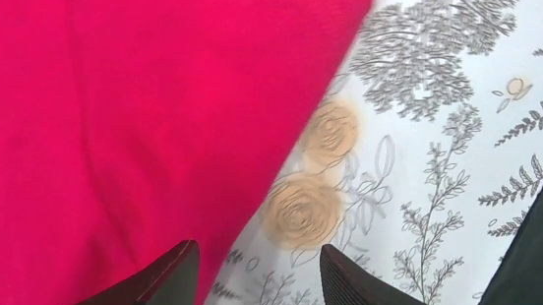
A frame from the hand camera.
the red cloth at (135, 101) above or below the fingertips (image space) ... above
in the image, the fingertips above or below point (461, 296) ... above
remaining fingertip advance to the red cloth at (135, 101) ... 6 cm
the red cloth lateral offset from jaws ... left by 5 cm
